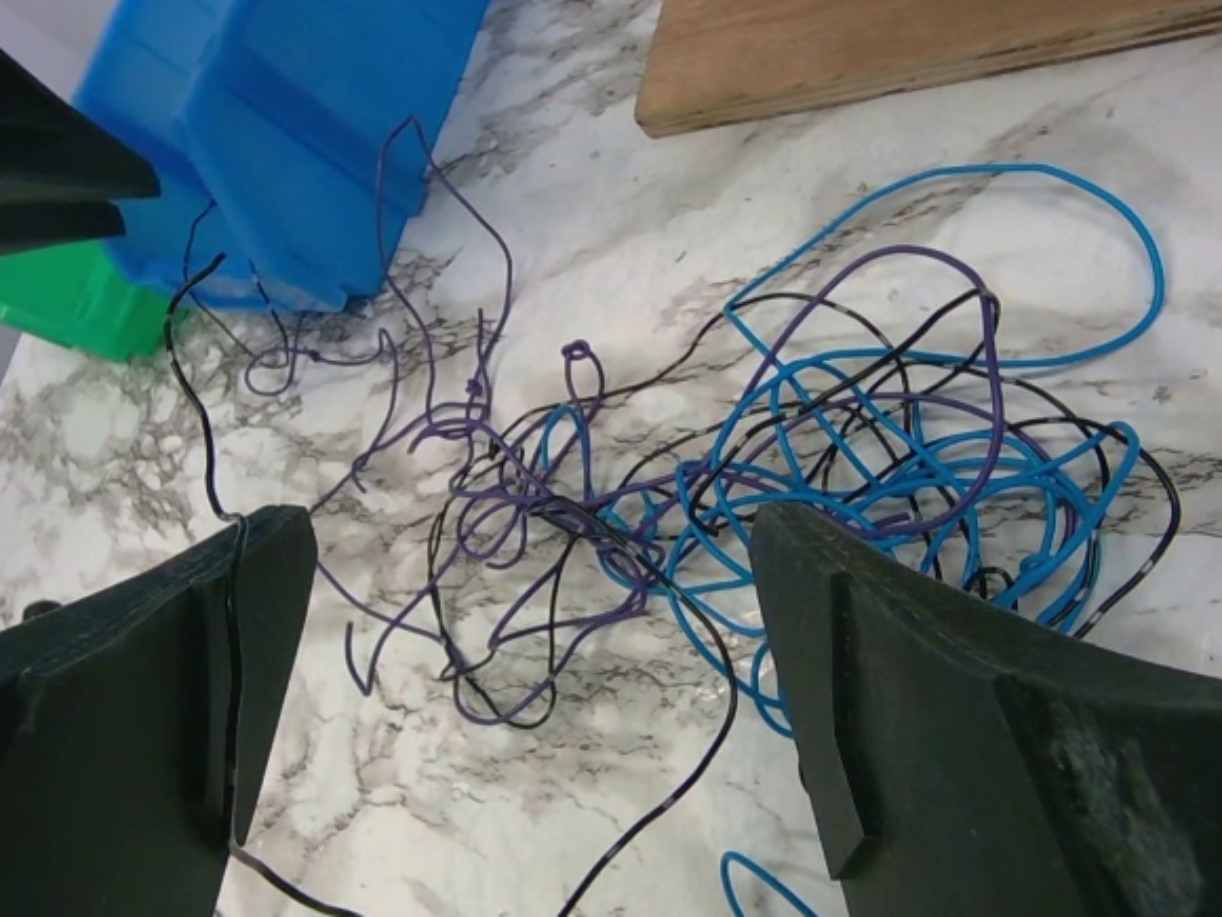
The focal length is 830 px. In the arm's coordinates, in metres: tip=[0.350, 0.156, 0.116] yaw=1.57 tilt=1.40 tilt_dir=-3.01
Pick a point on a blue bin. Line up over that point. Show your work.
Blue bin: pixel (274, 36)
Going straight down, the gripper lands at: (763, 630)
Error right in the image ≈ -0.129 m
Error up in the image ≈ 0.230 m
Image right, in the arm's axes = (cos(yaw), sin(yaw)) = (cos(1.57), sin(1.57)) = (0.001, 1.000)
Image up, in the arm's axes = (-sin(yaw), cos(yaw)) = (-1.000, 0.001)
Move = error right × image right + error up × image up = -0.129 × (0.001, 1.000) + 0.230 × (-1.000, 0.001) = (-0.230, -0.129) m
New position = tip + move = (0.350, 0.156) + (-0.230, -0.129) = (0.120, 0.027) m
Length of the move = √((-0.230)² + (-0.129)²) = 0.264 m
Lined up to begin with (within 0.02 m)? 0.264 ≥ 0.02, so no
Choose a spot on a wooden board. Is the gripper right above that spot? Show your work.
Wooden board: pixel (799, 5)
Going straight down, the gripper lands at: (763, 630)
Error right in the image ≈ 0.048 m
Error up in the image ≈ 0.195 m
Image right, in the arm's axes = (cos(yaw), sin(yaw)) = (cos(1.57), sin(1.57)) = (0.001, 1.000)
Image up, in the arm's axes = (-sin(yaw), cos(yaw)) = (-1.000, 0.001)
Move = error right × image right + error up × image up = 0.048 × (0.001, 1.000) + 0.195 × (-1.000, 0.001) = (-0.195, 0.048) m
New position = tip + move = (0.350, 0.156) + (-0.195, 0.048) = (0.155, 0.204) m
Length of the move = √((-0.195)² + 0.048²) = 0.201 m
Lined up (within 0.02 m)? 0.201 ≥ 0.02, so no
